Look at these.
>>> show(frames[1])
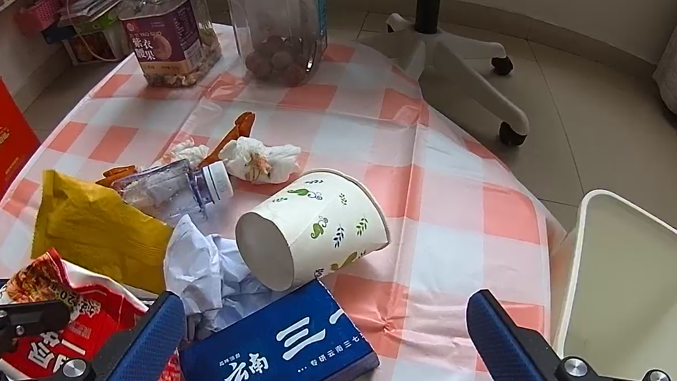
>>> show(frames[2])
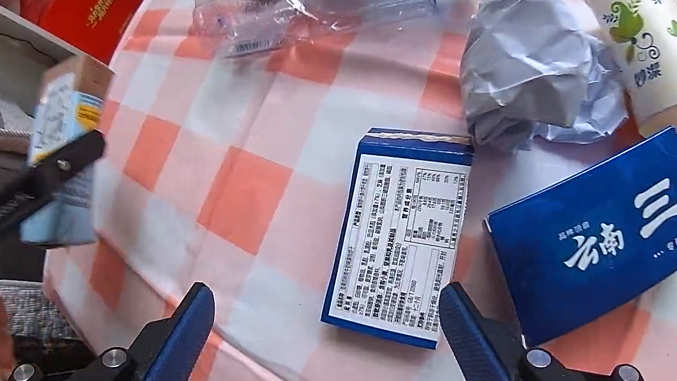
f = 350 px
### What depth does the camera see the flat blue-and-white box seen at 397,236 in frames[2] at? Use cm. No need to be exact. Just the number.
16

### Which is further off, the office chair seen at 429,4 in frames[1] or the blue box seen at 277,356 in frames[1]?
office chair

